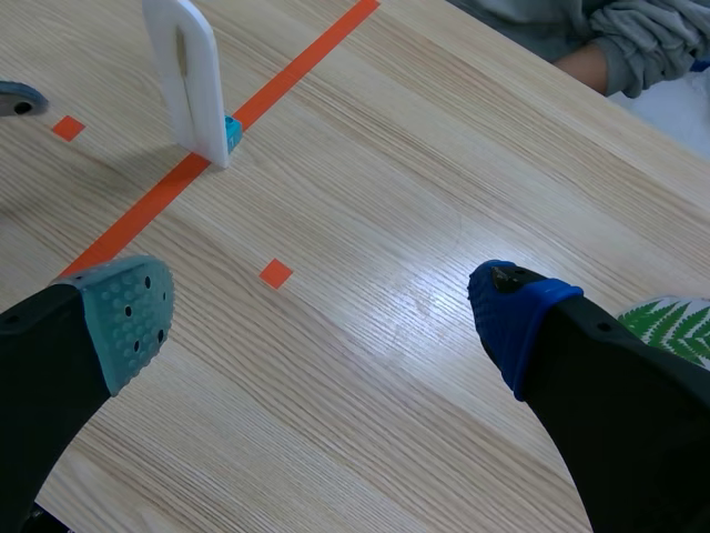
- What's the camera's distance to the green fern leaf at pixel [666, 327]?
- 316 mm
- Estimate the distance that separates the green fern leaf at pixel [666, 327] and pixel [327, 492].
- 273 mm
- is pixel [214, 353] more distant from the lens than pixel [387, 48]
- no
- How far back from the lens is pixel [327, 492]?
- 298 mm
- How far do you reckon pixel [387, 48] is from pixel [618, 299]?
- 344 mm
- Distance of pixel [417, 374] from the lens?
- 340 mm
